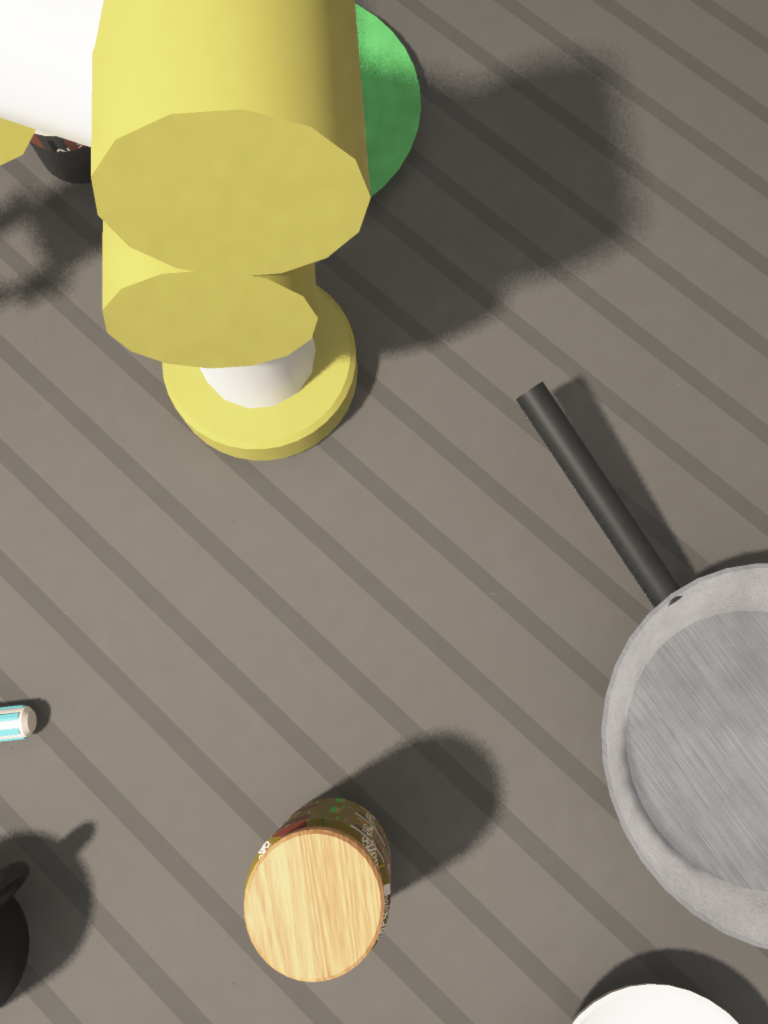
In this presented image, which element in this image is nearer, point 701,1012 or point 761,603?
point 701,1012

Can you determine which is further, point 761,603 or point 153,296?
point 761,603

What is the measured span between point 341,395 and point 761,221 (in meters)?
0.374

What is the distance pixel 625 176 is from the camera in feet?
2.202

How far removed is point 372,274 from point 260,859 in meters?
0.438

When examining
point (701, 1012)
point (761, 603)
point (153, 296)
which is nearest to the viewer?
point (153, 296)

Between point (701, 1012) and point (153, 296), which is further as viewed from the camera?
point (701, 1012)

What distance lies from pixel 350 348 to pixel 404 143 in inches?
7.64

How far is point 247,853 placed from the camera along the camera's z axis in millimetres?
551

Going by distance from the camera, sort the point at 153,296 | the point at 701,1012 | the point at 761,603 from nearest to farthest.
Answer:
the point at 153,296 < the point at 701,1012 < the point at 761,603

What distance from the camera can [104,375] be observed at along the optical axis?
2.078ft

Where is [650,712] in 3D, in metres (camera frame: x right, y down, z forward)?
(0.185, 0.139, 0.567)

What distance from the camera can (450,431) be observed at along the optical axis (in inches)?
24.42

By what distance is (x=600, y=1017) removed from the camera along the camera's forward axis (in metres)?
0.515

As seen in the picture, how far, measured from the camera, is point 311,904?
41.9 centimetres

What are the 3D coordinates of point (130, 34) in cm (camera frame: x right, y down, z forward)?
(-9.1, -17.1, 29.2)

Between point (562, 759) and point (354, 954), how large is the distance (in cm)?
21.1

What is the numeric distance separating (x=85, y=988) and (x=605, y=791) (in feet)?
1.204

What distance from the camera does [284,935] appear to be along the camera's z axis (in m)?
0.416

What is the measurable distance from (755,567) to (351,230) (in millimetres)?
365

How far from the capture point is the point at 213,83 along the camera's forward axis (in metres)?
0.279

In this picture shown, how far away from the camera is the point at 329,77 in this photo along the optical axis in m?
0.303

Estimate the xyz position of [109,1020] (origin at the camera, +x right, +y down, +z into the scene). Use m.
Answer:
(-0.177, 0.329, 0.528)
